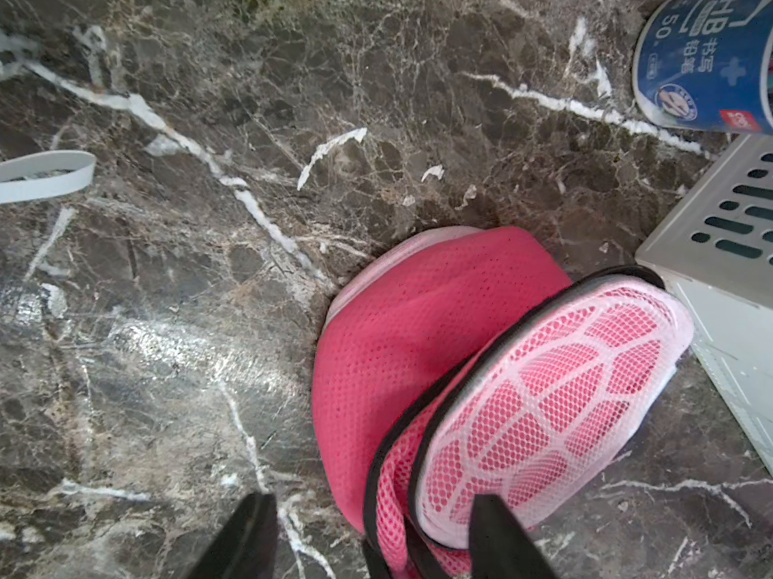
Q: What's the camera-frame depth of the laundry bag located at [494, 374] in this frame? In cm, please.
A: 16
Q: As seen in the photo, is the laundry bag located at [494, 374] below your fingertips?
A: no
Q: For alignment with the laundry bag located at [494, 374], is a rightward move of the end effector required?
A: yes
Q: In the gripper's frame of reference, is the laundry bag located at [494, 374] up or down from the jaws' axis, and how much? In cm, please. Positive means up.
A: -2
